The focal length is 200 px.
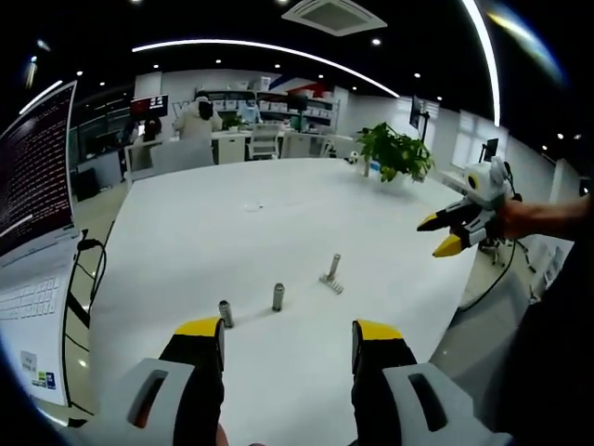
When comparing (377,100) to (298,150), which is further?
(377,100)

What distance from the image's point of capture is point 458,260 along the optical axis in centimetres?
44.7

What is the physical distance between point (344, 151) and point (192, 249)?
5.042ft

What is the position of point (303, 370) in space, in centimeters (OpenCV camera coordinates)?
(1.5, 18.6, 21.7)

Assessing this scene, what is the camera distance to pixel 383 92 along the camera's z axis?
15.479 feet

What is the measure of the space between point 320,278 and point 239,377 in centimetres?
23.4

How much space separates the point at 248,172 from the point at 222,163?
2110 millimetres

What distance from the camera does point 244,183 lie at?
2.556 feet

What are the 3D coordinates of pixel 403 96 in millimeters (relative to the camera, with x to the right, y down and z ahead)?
(3491, -4257, 4298)

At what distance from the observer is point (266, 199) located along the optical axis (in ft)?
2.16

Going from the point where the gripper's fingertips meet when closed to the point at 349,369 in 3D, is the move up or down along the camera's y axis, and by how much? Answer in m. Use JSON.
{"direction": "down", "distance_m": 0.134}

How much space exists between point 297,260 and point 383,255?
8.75 inches

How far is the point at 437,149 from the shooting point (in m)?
3.94

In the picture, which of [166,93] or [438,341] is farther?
[166,93]

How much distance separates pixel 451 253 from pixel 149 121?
7.495 ft

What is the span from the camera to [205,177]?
2.697ft

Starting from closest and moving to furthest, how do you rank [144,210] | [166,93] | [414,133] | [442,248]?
[442,248] → [144,210] → [166,93] → [414,133]

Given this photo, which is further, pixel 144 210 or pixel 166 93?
pixel 166 93

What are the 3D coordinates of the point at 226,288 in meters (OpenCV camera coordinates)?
(-0.116, 0.100, 0.326)

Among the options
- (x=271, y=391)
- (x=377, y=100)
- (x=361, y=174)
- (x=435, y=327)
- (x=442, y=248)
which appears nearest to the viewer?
(x=271, y=391)

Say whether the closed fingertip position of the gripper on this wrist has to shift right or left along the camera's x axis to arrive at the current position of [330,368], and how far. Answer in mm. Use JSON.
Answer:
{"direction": "right", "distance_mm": 50}

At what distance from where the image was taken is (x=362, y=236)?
0.51 metres

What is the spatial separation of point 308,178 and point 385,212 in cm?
39.9

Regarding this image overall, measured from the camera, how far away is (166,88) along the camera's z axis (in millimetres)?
3476

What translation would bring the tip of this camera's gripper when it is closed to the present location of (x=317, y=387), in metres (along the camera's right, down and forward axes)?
(0.030, 0.144, 0.079)

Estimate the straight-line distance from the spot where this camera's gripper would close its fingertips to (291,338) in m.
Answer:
0.17

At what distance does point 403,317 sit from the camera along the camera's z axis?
0.961ft
